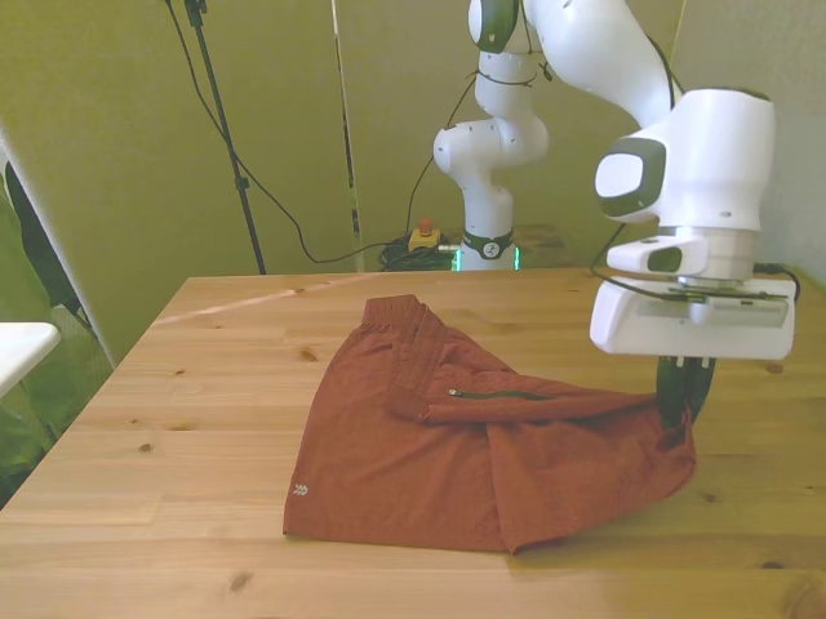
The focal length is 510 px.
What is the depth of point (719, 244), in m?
0.453
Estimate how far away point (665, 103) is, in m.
0.619
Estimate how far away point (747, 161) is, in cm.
44.0
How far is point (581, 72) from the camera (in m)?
0.638
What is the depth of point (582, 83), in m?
0.652
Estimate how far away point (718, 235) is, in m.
0.452
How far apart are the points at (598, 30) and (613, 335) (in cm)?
37.7
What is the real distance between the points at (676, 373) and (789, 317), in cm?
11.9
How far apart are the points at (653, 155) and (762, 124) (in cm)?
8.8
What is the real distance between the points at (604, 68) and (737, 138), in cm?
24.4
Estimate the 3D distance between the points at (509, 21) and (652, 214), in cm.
39.7
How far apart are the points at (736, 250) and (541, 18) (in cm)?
39.9
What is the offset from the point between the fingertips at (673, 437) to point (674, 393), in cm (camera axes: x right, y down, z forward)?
-0.9, -4.9, -2.0
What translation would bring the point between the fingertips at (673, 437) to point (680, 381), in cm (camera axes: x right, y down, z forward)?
-0.3, -6.2, -2.1
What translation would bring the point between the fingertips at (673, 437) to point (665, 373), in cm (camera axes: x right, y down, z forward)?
-1.5, -6.9, -1.3
